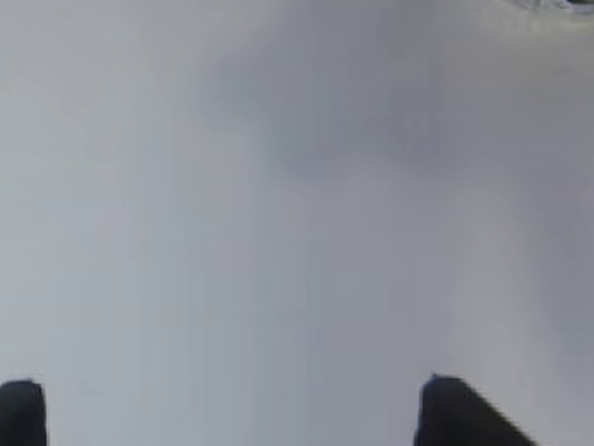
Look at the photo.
What's the distance from my viewpoint to point x=416, y=359? Answer in cm.
Answer:
29.6 centimeters
So how far is point x=268, y=93 from point x=559, y=74? Answer in cm.
Answer:
10.1 centimeters
Is distance camera to point x=9, y=198 smaller than 20 centimeters? Yes or no?
Answer:
No
